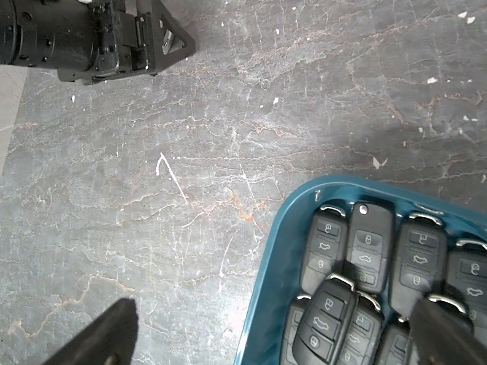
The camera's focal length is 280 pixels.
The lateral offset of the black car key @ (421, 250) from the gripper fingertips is 10.1 centimeters right.
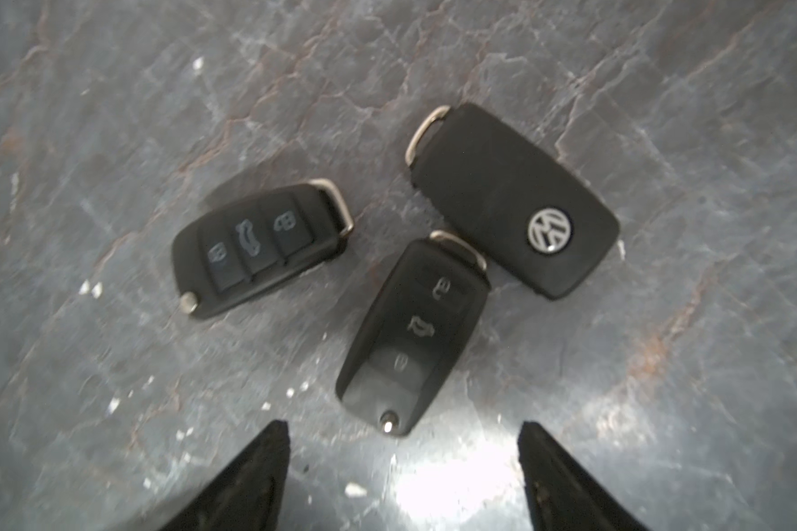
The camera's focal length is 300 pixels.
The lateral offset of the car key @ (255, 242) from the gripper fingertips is 5.3 centimeters left.
